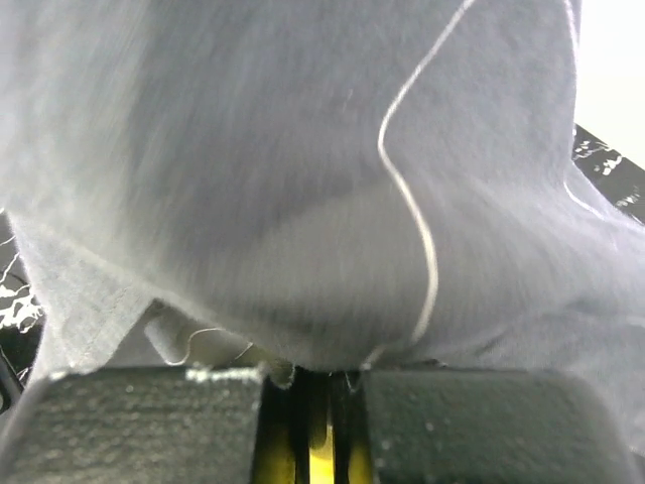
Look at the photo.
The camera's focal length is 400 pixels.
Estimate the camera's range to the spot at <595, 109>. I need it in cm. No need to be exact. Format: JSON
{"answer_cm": 53}
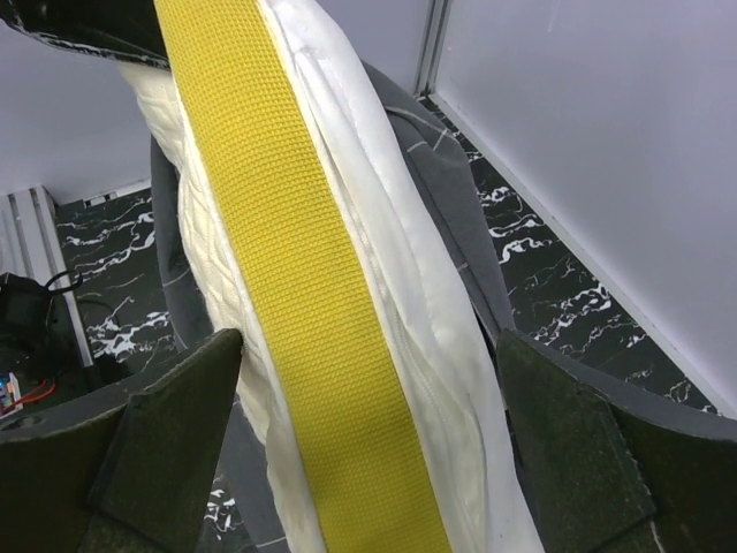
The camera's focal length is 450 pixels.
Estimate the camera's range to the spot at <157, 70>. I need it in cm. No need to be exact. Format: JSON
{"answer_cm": 17}
